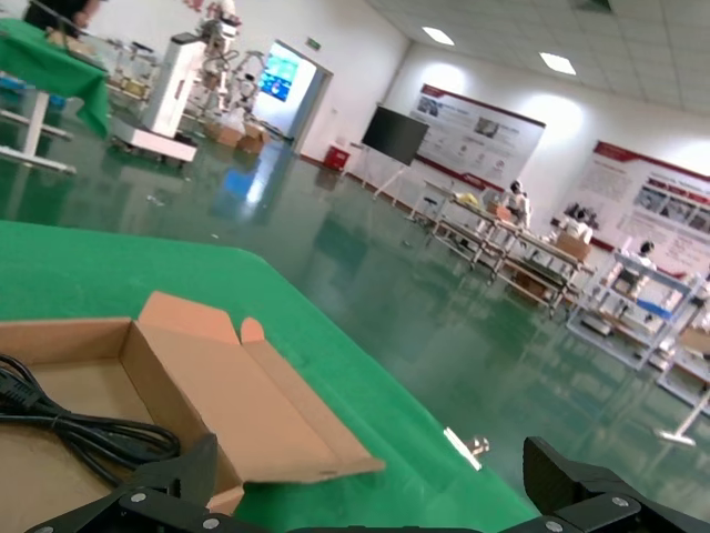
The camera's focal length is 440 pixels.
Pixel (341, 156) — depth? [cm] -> Roughly 714.1 cm from the viewpoint.
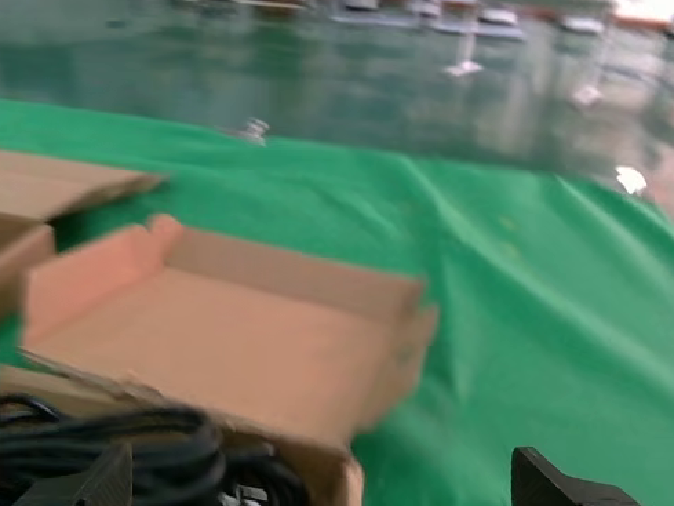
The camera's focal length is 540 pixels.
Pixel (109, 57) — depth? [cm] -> Roughly 362.8 cm from the viewpoint.
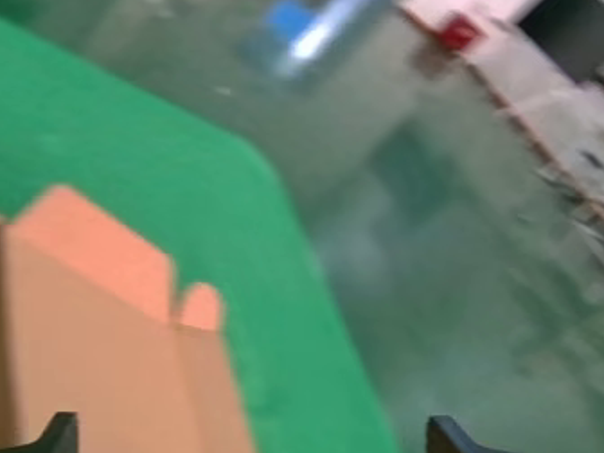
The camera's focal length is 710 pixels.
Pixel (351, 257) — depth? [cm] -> Roughly 279.3 cm from the viewpoint.
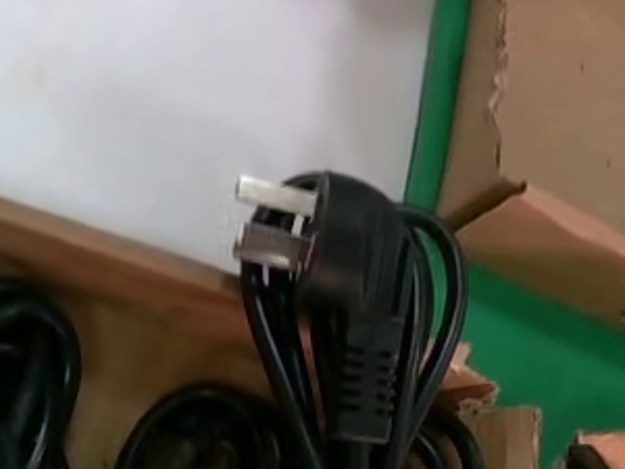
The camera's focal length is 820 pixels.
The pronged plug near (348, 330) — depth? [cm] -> Roughly 20.4 cm from the viewpoint.
